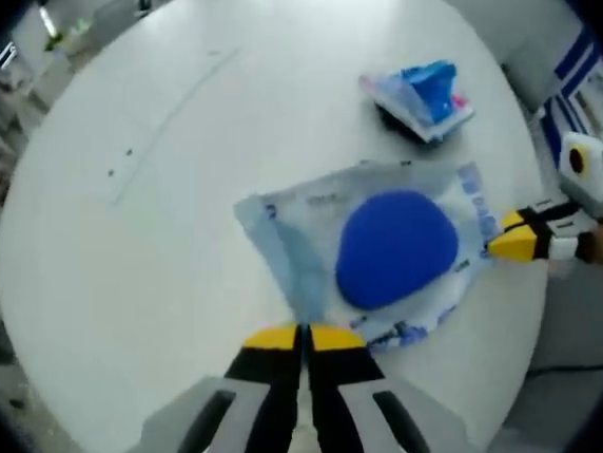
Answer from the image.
> How long would a straight line from the blue tissue pack at pixel 423,94 to point 333,190 be, in centimetres? Digits only.
14.1
> How much distance separates the camera from the blue tissue pack at pixel 423,94, in centimetres? Digits only.
17.1
> Does point 225,112 or point 333,190 sit farther from the camera?
point 225,112
> Does point 197,142 appear closer to the camera than point 230,246 in this picture?
no
> Tell me the distance from the viewpoint to the white table at pixel 143,226. I need it in centimetres. Digits only.
17.2
